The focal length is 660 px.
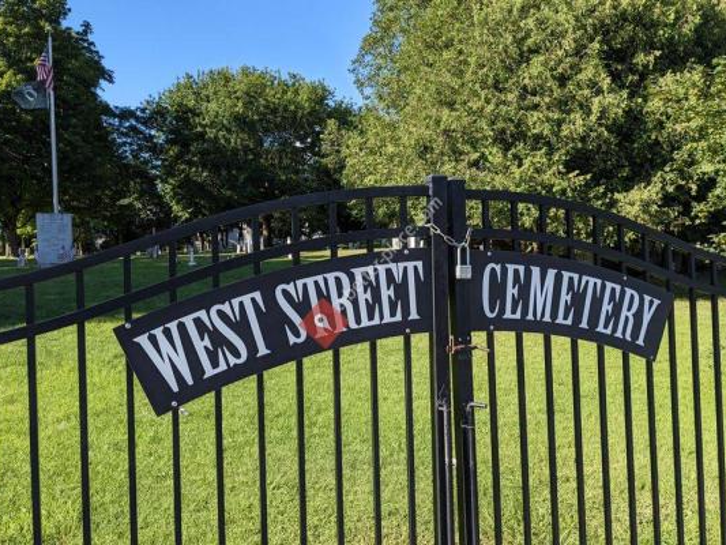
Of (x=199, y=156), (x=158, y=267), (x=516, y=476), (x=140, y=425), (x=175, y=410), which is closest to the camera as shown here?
(x=175, y=410)

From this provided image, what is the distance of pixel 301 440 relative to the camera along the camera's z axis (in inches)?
92.5

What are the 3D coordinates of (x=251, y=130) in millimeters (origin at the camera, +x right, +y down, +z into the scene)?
(-7310, -9319, 43555)

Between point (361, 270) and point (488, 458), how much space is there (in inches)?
119

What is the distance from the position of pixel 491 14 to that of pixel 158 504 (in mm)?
16982

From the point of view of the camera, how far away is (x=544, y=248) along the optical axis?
2.61 metres

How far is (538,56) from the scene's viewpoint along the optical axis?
1709cm

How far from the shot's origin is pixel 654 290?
2.76 meters

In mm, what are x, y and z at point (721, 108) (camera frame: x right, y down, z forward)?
(3895, -1785, 7156)

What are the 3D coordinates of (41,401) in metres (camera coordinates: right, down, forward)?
(-3.09, 1.24, 6.44)

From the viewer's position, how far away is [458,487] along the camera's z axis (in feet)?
7.87

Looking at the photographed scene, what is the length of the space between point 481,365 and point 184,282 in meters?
6.12

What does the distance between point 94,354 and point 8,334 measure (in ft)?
22.4

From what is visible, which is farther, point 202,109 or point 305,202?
point 202,109

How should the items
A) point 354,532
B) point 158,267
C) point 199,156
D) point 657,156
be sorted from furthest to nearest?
point 199,156, point 158,267, point 657,156, point 354,532

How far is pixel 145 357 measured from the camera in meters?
2.10

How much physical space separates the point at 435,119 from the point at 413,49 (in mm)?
5819

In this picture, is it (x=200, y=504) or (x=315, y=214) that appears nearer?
(x=200, y=504)

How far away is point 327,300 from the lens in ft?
7.47

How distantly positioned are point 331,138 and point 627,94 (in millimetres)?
21672

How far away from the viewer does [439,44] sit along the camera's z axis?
22.8 meters

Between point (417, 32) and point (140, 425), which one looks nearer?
point (140, 425)

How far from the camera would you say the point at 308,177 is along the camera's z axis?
4469 cm
